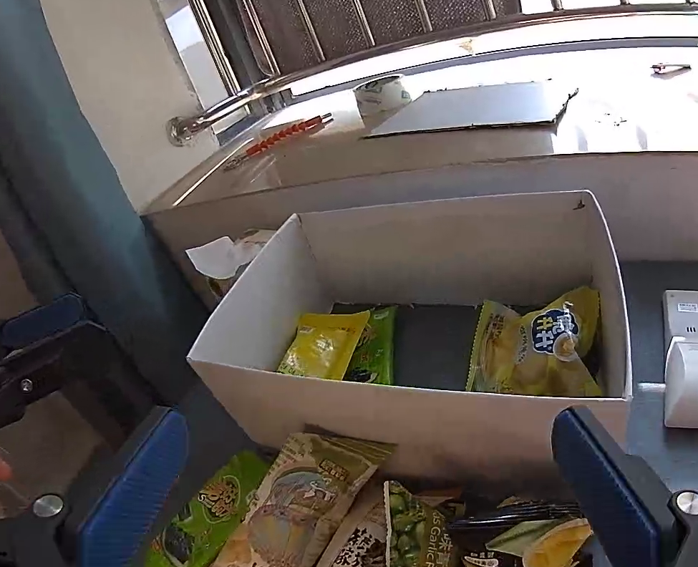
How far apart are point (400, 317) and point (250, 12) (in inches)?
32.84

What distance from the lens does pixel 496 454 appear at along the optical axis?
0.227m

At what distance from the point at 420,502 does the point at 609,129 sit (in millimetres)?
408

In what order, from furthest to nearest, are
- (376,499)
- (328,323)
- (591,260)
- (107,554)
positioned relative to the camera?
(328,323) > (591,260) > (376,499) > (107,554)

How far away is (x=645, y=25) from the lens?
0.623 m

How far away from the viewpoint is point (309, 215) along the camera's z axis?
439 millimetres

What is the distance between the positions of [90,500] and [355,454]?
0.668 ft

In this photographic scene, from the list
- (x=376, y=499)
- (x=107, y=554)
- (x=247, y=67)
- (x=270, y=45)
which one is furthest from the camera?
(x=247, y=67)

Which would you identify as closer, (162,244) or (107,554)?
(107,554)

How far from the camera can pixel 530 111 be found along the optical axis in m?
0.479

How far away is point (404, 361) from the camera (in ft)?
1.291

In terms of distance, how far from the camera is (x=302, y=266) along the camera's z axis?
17.88 inches

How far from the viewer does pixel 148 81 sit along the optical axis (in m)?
0.771

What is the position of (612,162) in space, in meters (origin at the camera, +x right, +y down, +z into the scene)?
(0.244, -0.114, 0.348)

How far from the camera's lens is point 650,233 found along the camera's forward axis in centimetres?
36.7

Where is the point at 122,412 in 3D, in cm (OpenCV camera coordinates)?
(-52.8, 29.8, 89.8)

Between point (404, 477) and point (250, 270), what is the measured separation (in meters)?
0.217

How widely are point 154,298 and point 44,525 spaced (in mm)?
712

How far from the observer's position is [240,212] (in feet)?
1.984

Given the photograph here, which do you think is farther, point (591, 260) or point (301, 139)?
point (301, 139)

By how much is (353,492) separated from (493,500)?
99 millimetres

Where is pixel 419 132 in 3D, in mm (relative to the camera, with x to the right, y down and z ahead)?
(91, -197, 545)
